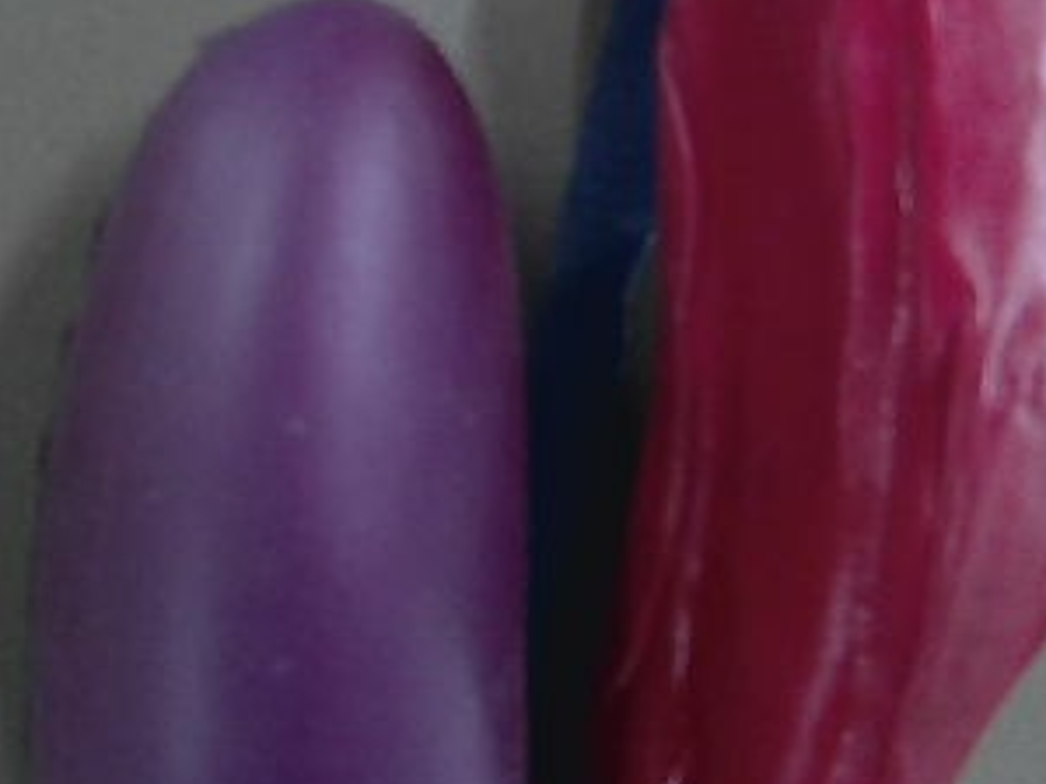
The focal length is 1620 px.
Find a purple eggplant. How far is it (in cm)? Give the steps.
Position in the image: (281, 526)
Edge pixels: (36, 630), (518, 607)
Size in pixels = √((518 - 36)² + (630 - 607)²) = 483 px
True size ≈ 3.9 cm
Distance = focal length × true size / size in pixels = 1620 × 3.9 / 483 = 13.1 cm
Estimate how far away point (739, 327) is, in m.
0.14
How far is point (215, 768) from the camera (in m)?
0.12
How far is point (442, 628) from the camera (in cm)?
12.5
